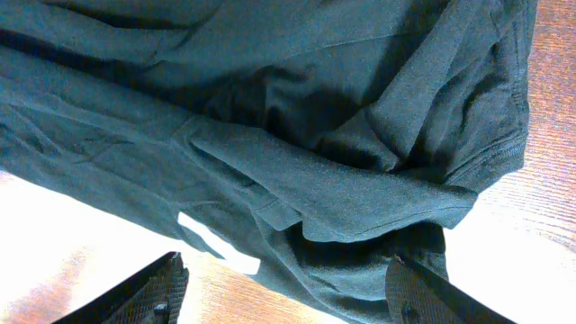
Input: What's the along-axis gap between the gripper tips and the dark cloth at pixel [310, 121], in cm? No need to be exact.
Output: 12 centimetres.
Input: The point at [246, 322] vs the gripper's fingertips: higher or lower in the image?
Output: Lower.
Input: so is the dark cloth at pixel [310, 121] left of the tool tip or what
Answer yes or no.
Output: No.
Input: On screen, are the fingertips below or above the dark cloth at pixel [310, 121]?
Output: Below.
